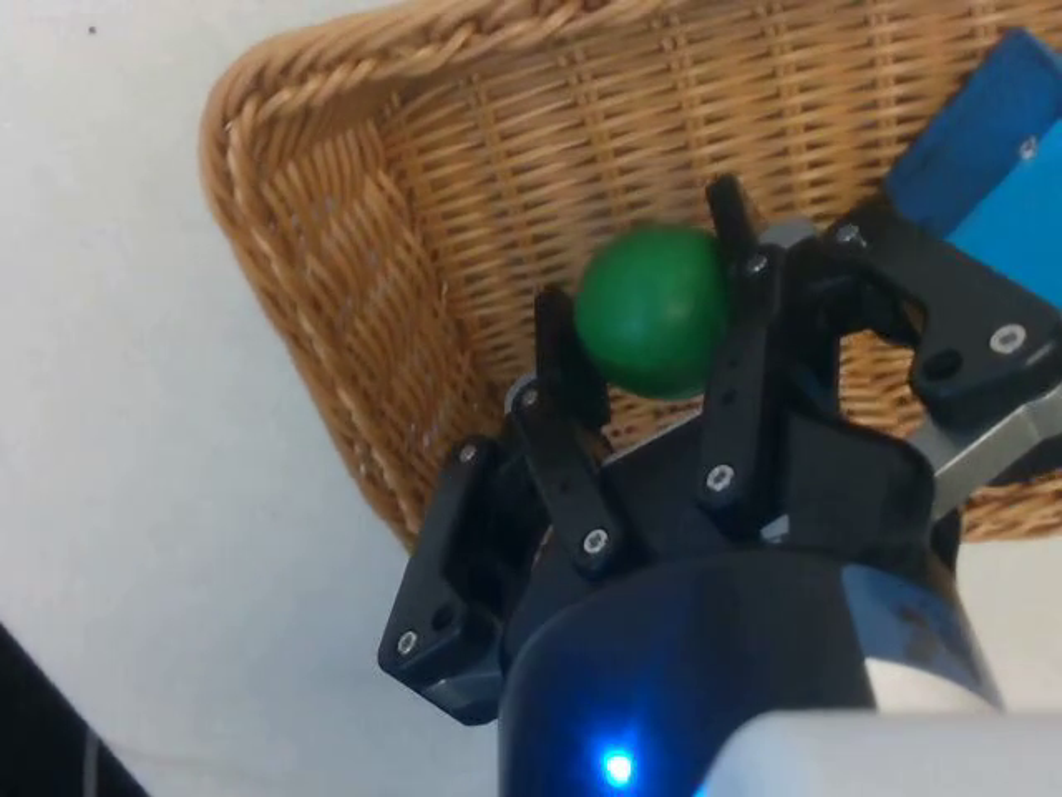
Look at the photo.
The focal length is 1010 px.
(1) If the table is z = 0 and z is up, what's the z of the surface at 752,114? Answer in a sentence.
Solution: It's 1.6 cm up.
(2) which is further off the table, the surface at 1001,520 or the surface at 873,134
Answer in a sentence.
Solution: The surface at 1001,520 is higher.
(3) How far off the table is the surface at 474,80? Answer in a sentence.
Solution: Its height is 1.6 cm.
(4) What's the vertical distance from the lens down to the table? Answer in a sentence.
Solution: The camera is at 28.9 cm.
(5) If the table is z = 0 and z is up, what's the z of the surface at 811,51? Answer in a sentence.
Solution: It's 1.6 cm up.
